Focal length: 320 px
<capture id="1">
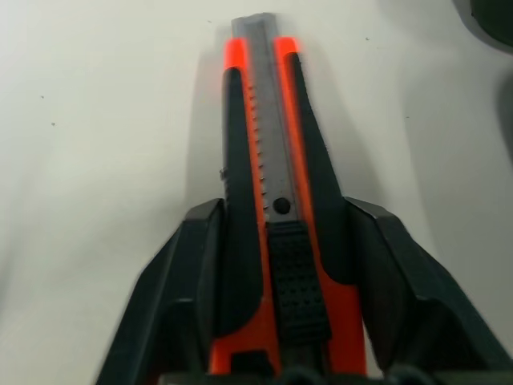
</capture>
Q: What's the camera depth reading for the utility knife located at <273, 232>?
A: about 3.4 inches
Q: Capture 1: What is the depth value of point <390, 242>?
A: about 2.6 inches
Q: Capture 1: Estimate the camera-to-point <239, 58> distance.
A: about 4.7 inches
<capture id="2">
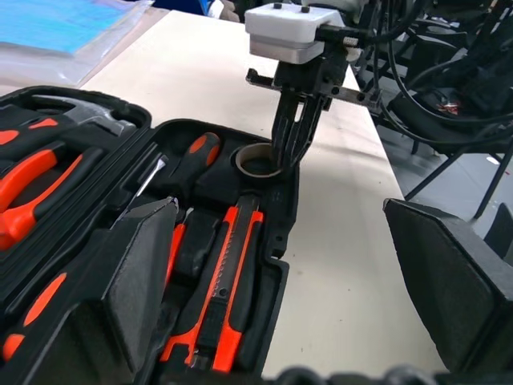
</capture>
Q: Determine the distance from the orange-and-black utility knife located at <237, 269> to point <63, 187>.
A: about 5.2 inches
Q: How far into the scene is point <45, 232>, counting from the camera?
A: about 7.4 inches
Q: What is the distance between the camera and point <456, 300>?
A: about 2.7 inches
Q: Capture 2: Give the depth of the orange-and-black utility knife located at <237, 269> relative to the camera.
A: about 7.8 inches
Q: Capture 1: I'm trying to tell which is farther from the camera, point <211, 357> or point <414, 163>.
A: point <414, 163>
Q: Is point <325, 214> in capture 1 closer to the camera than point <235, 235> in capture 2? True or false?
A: true
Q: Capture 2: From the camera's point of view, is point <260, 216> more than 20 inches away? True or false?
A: false
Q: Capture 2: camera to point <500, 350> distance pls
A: about 2.4 inches
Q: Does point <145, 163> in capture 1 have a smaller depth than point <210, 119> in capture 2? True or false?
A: true
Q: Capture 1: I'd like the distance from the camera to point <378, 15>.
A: about 5.2 inches
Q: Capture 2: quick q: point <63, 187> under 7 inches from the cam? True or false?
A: false
